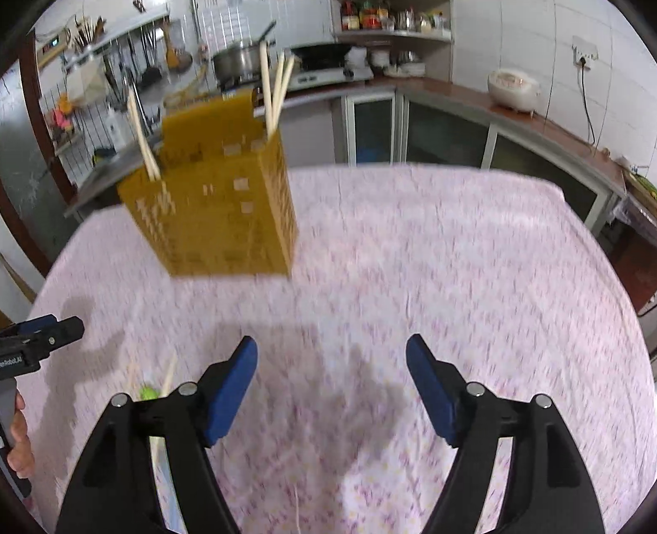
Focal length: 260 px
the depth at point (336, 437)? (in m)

It's 0.152 meters away.

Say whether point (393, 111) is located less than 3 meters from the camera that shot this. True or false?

True

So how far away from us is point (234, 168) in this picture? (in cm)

Maybe 16.7 centimeters.

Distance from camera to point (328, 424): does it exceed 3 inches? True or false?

True

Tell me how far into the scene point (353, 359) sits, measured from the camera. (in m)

It's about 0.191 meters away.

